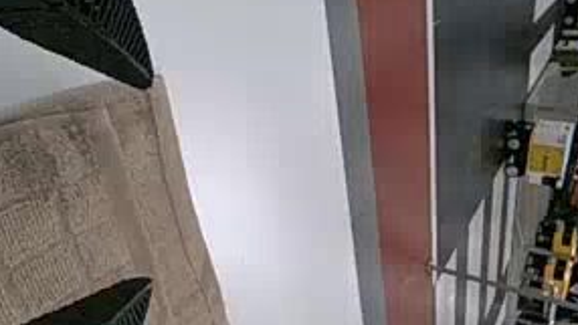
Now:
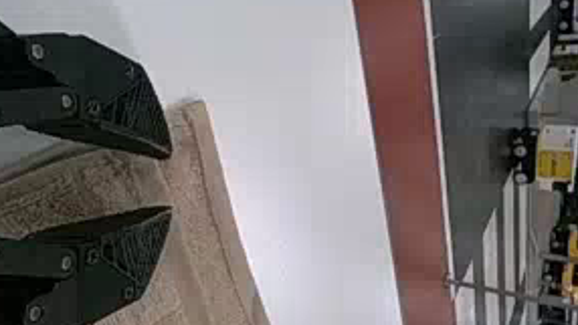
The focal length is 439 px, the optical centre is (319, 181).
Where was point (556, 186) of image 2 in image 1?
[546, 181]
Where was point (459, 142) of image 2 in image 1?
[452, 130]
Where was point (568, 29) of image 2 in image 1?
[573, 24]
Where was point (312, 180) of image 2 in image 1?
[271, 155]
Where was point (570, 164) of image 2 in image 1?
[562, 160]
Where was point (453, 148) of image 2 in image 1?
[446, 136]
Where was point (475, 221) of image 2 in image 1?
[463, 209]
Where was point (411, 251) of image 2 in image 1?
[396, 235]
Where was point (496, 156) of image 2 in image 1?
[488, 148]
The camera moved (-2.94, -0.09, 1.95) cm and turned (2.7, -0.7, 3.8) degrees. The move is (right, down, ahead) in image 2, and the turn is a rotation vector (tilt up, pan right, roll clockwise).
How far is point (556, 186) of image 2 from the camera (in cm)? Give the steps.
Same point in image 1: (546, 181)
Lens distortion: small
With the camera's turn undone = (546, 181) rotated by (-2.7, 0.7, -3.8) degrees = (553, 186)
Shift in x = 553 − 556 = -3 px, too small to triangulate
Depth ≈ 521.5 cm
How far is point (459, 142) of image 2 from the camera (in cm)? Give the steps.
Same point in image 1: (452, 130)
Lens distortion: small
With the camera's turn undone = (452, 130) rotated by (-2.7, 0.7, -3.8) degrees = (454, 142)
Shift in x = 454 − 459 = -5 px, too small to triangulate
Depth ≈ 352.8 cm
